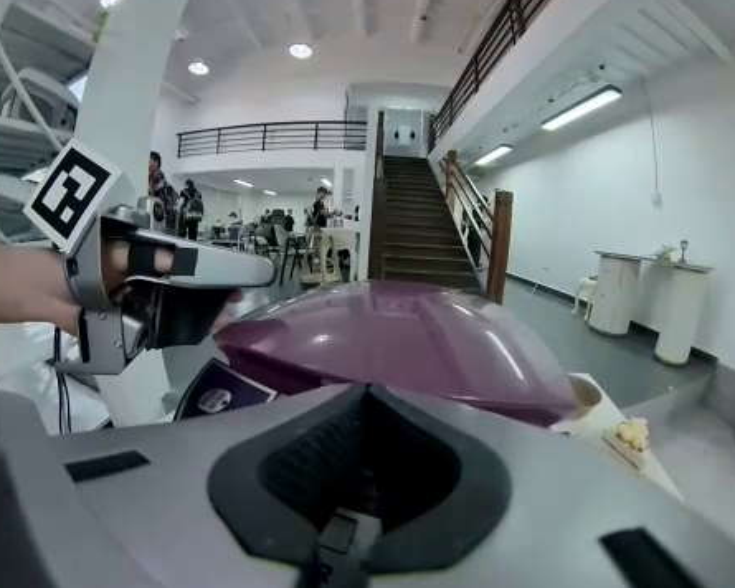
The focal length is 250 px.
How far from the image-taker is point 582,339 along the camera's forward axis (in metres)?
1.786

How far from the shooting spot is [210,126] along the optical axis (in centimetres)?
580.7

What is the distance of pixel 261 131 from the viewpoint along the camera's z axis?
584.5 centimetres

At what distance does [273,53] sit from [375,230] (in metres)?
7.252

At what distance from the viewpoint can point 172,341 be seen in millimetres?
190

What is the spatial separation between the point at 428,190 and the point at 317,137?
3.670 metres

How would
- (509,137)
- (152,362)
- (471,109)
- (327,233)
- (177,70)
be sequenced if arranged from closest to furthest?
(152,362) → (327,233) → (471,109) → (509,137) → (177,70)

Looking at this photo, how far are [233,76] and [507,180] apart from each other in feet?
26.504

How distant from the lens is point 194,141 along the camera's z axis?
5.827 meters

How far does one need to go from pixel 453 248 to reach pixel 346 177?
412.9 centimetres

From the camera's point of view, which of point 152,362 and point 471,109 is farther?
point 471,109

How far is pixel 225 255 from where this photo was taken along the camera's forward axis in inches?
6.50

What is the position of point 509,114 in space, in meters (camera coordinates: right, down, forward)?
(1.925, -2.361, 2.557)

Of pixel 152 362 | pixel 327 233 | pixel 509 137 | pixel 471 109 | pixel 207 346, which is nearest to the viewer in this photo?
pixel 152 362

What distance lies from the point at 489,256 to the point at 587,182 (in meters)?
1.703

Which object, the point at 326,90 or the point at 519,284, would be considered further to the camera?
the point at 326,90

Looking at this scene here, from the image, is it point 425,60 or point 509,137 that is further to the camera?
point 425,60

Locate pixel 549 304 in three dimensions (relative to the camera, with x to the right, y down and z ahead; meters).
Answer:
(2.297, 0.186, 2.763)

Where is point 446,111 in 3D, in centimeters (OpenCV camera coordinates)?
(174.1, -394.1, 443.3)

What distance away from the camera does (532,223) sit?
3.619 metres

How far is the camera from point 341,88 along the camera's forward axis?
18.317 ft

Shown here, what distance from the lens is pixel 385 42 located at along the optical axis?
494.7 cm

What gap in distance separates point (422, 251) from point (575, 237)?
213.3 cm
